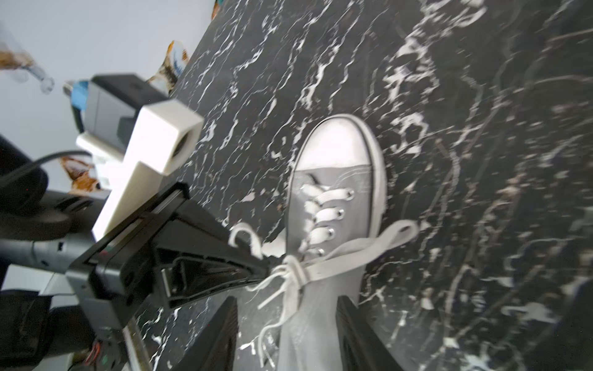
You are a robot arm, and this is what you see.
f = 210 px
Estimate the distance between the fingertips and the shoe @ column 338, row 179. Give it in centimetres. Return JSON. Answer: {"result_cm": 10.0}
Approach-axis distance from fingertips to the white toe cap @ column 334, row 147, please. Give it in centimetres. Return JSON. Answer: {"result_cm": 11.5}
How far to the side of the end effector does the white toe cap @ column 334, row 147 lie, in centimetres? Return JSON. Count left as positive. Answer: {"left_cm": -3.5}
